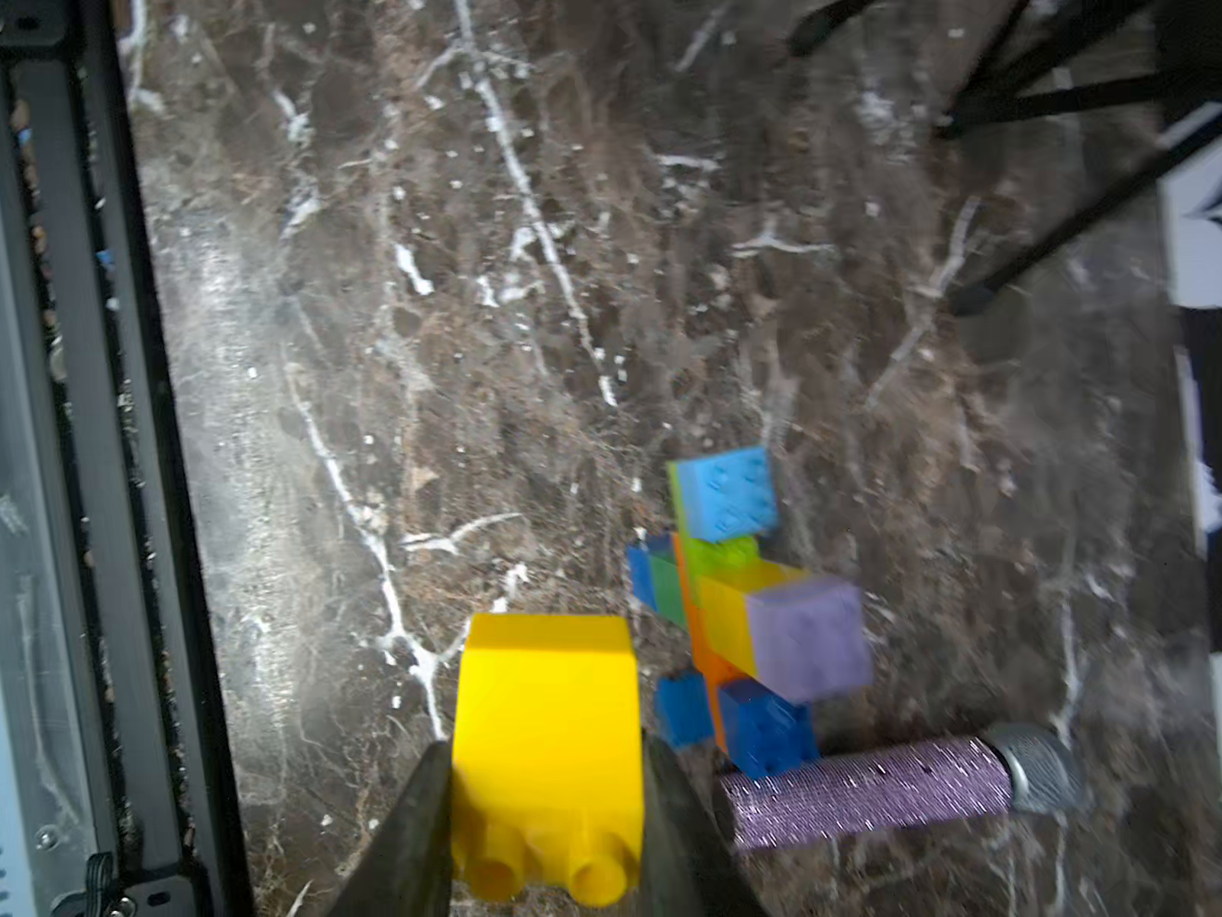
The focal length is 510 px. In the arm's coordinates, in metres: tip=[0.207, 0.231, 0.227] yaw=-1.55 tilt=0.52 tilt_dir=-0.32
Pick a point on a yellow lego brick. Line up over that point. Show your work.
Yellow lego brick: at (548, 698)
Spot straight below the gripper: (540, 765)
Error right in the image ≈ 0.000 m
Error up in the image ≈ 0.014 m
Image right, in the arm's axes = (cos(yaw), sin(yaw)) = (cos(-1.55), sin(-1.55)) = (0.021, -1.000)
Image up, in the arm's axes = (-sin(yaw), cos(yaw)) = (1.000, 0.021)
Move = error right * image right + error up * image up = 0.000 * (0.021, -1.000) + 0.014 * (1.000, 0.021) = (0.014, 0.000) m
Goal = tip + move = (0.207, 0.231) + (0.014, 0.000) = (0.221, 0.231) m
Distance to move = sqrt(0.014^2 + 0.000^2) = 0.014 m
Lined up before the move (within 0.02 m)? 0.014 < 0.02, so yes
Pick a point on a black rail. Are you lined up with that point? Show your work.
Black rail: at (160, 476)
Spot straight below the gripper: (540, 765)
Error right in the image ≈ -0.170 m
Error up in the image ≈ 0.052 m
Image right, in the arm's axes = (cos(yaw), sin(yaw)) = (cos(-1.55), sin(-1.55)) = (0.021, -1.000)
Image up, in the arm's axes = (-sin(yaw), cos(yaw)) = (1.000, 0.021)
Move = error right * image right + error up * image up = -0.170 * (0.021, -1.000) + 0.052 * (1.000, 0.021) = (0.048, 0.171) m
Goal = tip + move = (0.207, 0.231) + (0.048, 0.171) = (0.255, 0.402) m
Distance to move = sqrt(0.048^2 + 0.171^2) = 0.178 m
Lined up (within 0.02 m)? 0.178 >= 0.02, so no
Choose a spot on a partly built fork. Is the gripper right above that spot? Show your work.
Partly built fork: at (747, 627)
Spot straight below the gripper: (540, 765)
Error right in the image ≈ 0.095 m
Error up in the image ≈ -0.001 m
Image right, in the arm's axes = (cos(yaw), sin(yaw)) = (cos(-1.55), sin(-1.55)) = (0.021, -1.000)
Image up, in the arm's axes = (-sin(yaw), cos(yaw)) = (1.000, 0.021)
Move = error right * image right + error up * image up = 0.095 * (0.021, -1.000) + (-0.001) * (1.000, 0.021) = (0.001, -0.095) m
Goal = tip + move = (0.207, 0.231) + (0.001, -0.095) = (0.208, 0.136) m
Distance to move = sqrt(0.001^2 + (-0.095)^2) = 0.095 m
Lined up (within 0.02 m)? 0.095 >= 0.02, so no
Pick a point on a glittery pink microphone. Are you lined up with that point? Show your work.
Glittery pink microphone: at (865, 789)
Spot straight below the gripper: (540, 765)
Error right in the image ≈ 0.239 m
Error up in the image ≈ -0.124 m
Image right, in the arm's axes = (cos(yaw), sin(yaw)) = (cos(-1.55), sin(-1.55)) = (0.021, -1.000)
Image up, in the arm's axes = (-sin(yaw), cos(yaw)) = (1.000, 0.021)
Move = error right * image right + error up * image up = 0.239 * (0.021, -1.000) + (-0.124) * (1.000, 0.021) = (-0.119, -0.242) m
Goal = tip + move = (0.207, 0.231) + (-0.119, -0.242) = (0.088, -0.011) m
Distance to move = sqrt((-0.119)^2 + (-0.242)^2) = 0.270 m
Lined up (within 0.02 m)? 0.270 >= 0.02, so no
